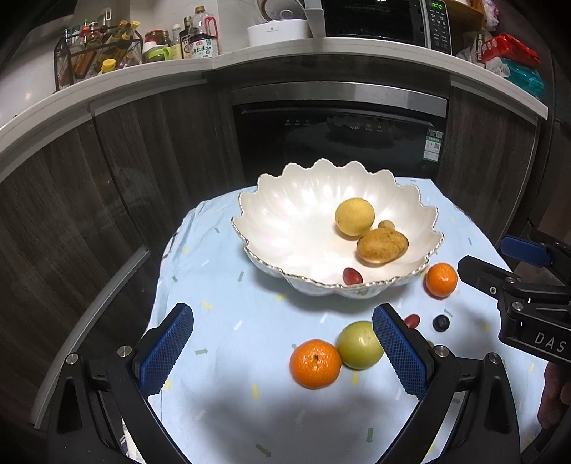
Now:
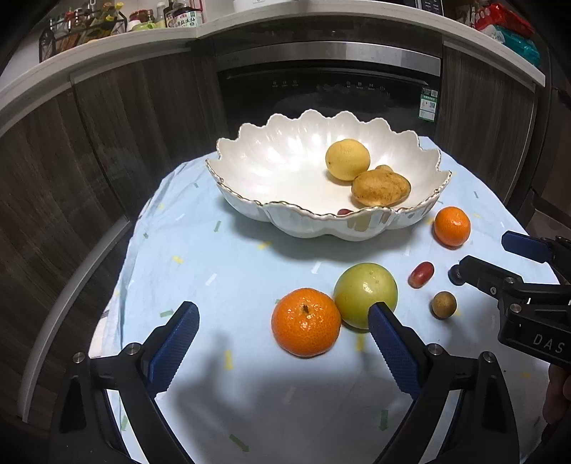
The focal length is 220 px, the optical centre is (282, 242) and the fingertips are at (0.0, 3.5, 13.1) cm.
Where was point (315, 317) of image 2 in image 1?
[323, 362]
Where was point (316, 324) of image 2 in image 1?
[323, 367]
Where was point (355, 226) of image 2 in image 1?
[357, 292]
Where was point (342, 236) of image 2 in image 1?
[346, 296]
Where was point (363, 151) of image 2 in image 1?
[369, 210]
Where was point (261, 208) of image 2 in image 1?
[282, 274]
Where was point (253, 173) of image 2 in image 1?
[271, 226]
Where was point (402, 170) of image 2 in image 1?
[402, 225]
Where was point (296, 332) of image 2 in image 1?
[308, 373]
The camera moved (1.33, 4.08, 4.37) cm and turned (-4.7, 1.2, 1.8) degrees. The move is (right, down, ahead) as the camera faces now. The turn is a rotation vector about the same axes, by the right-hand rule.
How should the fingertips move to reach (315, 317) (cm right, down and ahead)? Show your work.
Match in image 1: (323, 362)
Lens distortion: too large to triangulate
Depth by eye ≈ 12.6 cm
Right of the camera ≈ 2.0 cm
Down from the camera ≈ 4.5 cm
From the fingertips = (right, down, depth) - fingertips = (2.0, 4.5, 12.6) - (0.0, 3.5, 13.1) = (2.0, 1.0, -0.5) cm
Is that point where the fingertips would close? yes
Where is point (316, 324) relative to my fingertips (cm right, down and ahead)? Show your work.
Match in image 1: (323, 367)
Lens distortion: too large to triangulate
Depth by eye ≈ 12.4 cm
Right of the camera ≈ 2.0 cm
Down from the camera ≈ 4.9 cm
From the fingertips = (right, down, depth) - fingertips = (2.0, 4.9, 12.4) - (0.0, 3.5, 13.1) = (2.0, 1.4, -0.7) cm
Is that point where the fingertips would close? maybe
